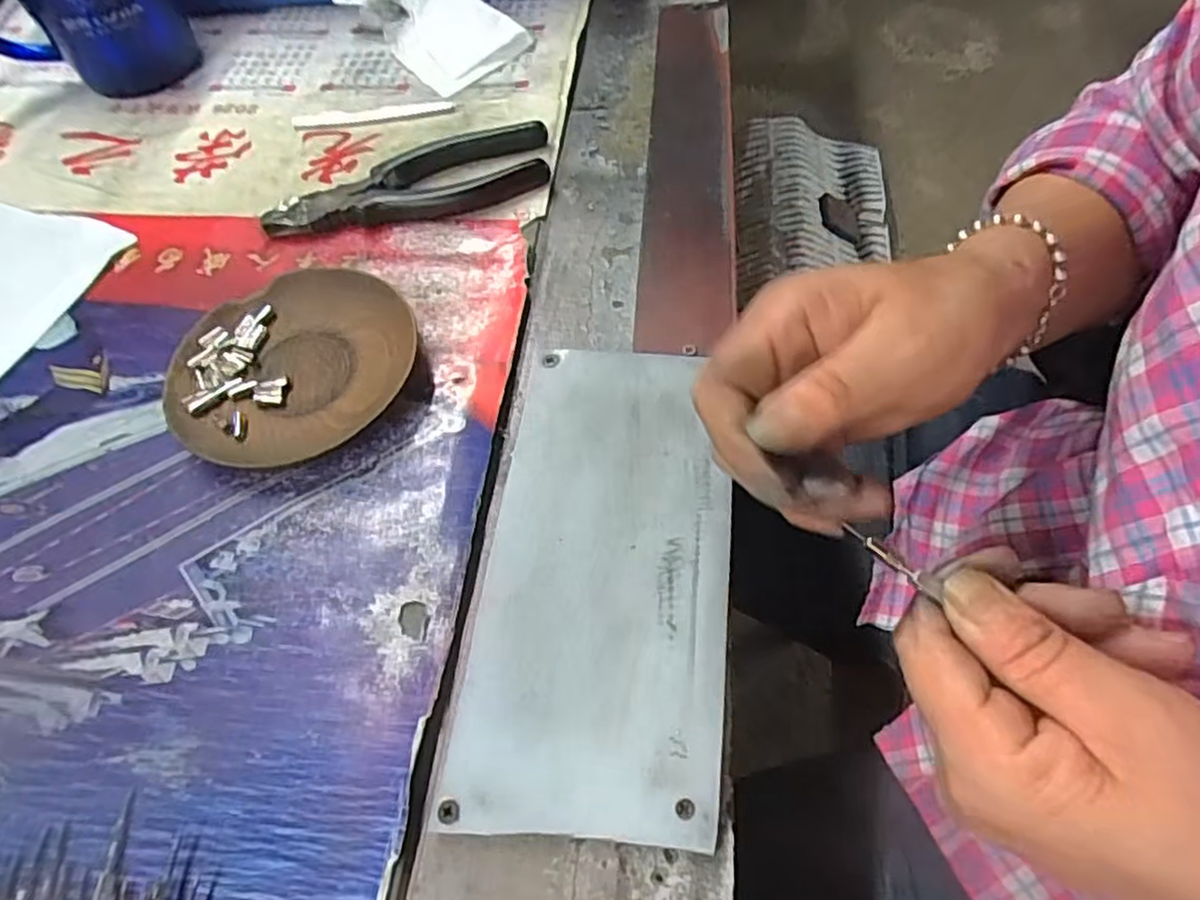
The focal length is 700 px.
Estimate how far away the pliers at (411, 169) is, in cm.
40.1
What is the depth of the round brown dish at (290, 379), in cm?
33.2
